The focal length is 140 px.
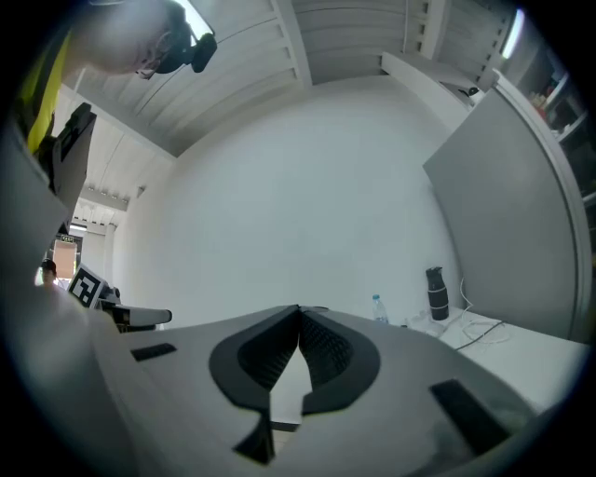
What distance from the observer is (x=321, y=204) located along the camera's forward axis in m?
0.727

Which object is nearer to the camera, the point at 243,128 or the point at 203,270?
the point at 203,270

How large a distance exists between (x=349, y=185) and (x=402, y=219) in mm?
327

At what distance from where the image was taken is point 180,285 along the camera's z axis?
2.955 feet

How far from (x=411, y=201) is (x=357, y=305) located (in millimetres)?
600

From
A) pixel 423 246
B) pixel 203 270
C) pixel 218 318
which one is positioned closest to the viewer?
pixel 423 246

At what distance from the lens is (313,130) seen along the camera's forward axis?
82.9 centimetres

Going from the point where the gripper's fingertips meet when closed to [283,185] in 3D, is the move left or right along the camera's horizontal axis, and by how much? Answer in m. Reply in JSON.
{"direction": "left", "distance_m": 0.084}

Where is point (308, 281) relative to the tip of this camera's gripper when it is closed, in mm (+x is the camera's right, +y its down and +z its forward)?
(56, 167, 569)

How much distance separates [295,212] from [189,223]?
897mm

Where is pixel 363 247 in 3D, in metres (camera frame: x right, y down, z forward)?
(0.312, 0.048, 0.641)

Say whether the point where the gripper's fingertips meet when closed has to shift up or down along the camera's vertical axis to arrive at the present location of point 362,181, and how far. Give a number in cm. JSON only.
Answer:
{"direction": "up", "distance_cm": 35.8}

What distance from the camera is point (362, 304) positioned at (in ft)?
1.953

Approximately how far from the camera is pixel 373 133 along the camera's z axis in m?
0.723

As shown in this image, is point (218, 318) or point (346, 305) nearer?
point (346, 305)

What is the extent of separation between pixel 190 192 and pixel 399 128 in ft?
5.633

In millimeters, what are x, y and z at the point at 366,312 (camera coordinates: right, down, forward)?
(320, 357, 583)

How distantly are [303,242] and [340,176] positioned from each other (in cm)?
42.1

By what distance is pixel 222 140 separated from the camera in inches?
41.91

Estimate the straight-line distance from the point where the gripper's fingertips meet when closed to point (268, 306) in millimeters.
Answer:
689

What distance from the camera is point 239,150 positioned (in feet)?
3.167

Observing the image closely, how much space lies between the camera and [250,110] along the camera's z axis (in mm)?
1060

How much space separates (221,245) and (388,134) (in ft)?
4.307

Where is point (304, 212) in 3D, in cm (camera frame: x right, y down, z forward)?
(3.3, -13.1, 74.1)

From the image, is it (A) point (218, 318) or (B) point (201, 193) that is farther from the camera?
(B) point (201, 193)

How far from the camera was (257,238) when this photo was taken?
2.575 feet

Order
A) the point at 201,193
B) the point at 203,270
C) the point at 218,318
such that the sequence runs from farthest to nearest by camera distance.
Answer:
the point at 201,193 → the point at 203,270 → the point at 218,318
